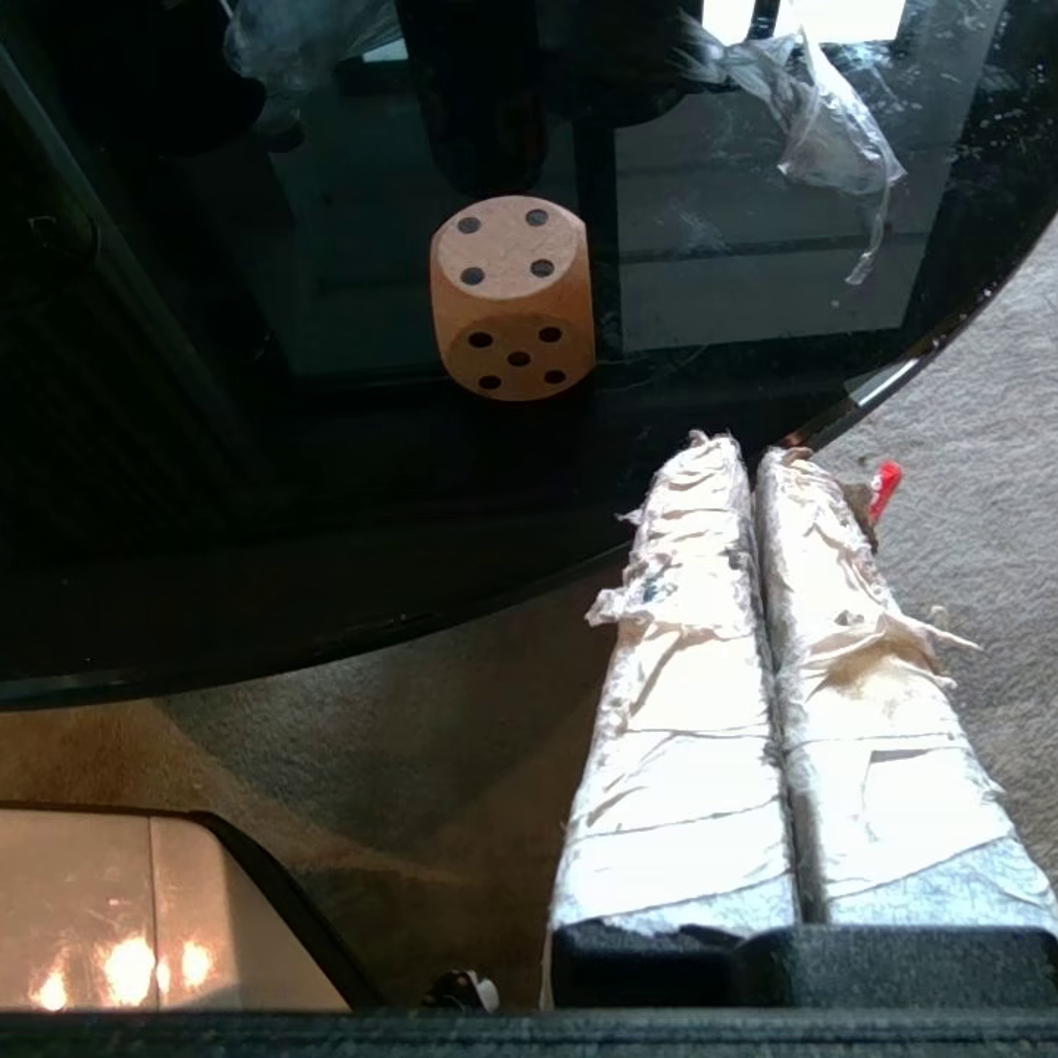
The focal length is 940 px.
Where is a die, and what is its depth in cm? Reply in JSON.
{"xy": [510, 276], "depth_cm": 28.5}
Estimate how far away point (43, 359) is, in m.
0.334
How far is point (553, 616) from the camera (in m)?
0.766
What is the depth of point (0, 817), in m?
0.440
